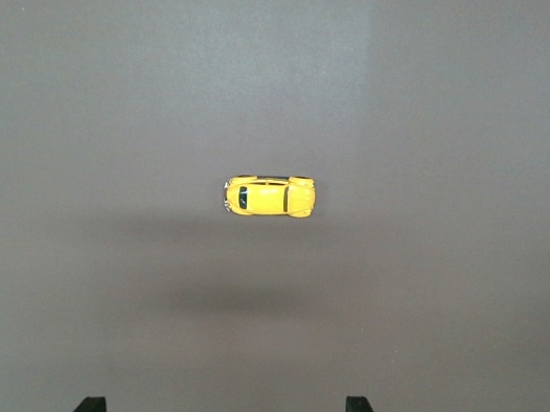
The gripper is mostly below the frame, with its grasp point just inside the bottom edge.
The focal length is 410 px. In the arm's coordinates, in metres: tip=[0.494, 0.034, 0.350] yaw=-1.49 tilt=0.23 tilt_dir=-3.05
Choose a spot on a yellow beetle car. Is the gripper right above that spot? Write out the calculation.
Yellow beetle car: at (251, 196)
Where the gripper would land: (242, 213)
Offset right in the image ≈ 0.012 m
Offset up in the image ≈ 0.022 m
Image right, in the arm's axes = (cos(yaw), sin(yaw)) = (cos(-1.49), sin(-1.49)) = (0.081, -0.997)
Image up, in the arm's axes = (-sin(yaw), cos(yaw)) = (0.997, 0.081)
Move = offset right × image right + offset up × image up = 0.012 × (0.081, -0.997) + 0.022 × (0.997, 0.081) = (0.023, -0.010) m
Target = tip + move = (0.494, 0.034) + (0.023, -0.010) = (0.517, 0.024) m
Distance to move = √(0.023² + (-0.010)²) = 0.025 m
Lined up (within 0.02 m)? 0.025 ≥ 0.02, so no
